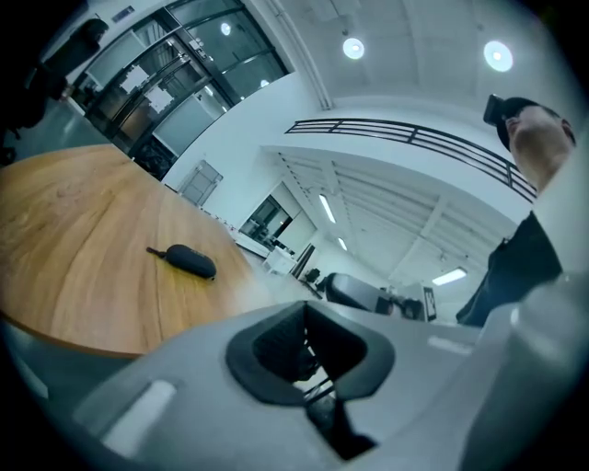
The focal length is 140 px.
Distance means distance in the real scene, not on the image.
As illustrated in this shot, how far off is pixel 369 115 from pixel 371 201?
179.2 centimetres

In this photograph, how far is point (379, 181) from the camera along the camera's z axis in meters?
1.83

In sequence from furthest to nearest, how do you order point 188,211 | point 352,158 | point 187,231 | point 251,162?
1. point 251,162
2. point 352,158
3. point 188,211
4. point 187,231

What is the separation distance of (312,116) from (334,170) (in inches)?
91.68

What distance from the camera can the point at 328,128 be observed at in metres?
2.33

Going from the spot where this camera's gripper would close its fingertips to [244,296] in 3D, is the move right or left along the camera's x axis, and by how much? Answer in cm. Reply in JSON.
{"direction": "left", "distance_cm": 20.8}

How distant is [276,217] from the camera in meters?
4.72

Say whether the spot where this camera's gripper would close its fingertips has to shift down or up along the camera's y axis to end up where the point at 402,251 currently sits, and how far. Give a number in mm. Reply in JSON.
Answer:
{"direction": "down", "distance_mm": 338}

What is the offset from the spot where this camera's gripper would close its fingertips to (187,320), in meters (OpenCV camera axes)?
(-0.231, 0.116, 0.089)

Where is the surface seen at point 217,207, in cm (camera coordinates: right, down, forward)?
(-200.5, -63.5, 298.5)

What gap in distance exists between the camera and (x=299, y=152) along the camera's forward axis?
2271 mm

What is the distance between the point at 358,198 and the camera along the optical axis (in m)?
2.52

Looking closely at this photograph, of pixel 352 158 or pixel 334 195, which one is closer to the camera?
pixel 352 158

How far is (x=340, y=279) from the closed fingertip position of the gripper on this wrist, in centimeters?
4.5

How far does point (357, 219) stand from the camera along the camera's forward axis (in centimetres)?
314.4

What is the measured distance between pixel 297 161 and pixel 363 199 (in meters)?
1.72

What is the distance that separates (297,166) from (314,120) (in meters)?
1.20

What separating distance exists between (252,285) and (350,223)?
11.035ft

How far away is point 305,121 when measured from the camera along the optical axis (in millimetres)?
2943

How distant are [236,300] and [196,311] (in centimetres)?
16.1

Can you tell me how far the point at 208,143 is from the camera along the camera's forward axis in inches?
89.16

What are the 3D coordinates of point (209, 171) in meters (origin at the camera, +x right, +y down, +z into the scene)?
(-1.982, -1.344, 2.511)

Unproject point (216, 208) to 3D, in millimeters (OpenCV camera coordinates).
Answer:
(-2028, -613, 2981)

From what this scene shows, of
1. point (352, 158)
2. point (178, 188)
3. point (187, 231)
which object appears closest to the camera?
point (187, 231)

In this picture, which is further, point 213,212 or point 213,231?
point 213,212

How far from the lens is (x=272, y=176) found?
11.461 feet

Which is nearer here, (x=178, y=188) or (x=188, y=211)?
(x=188, y=211)
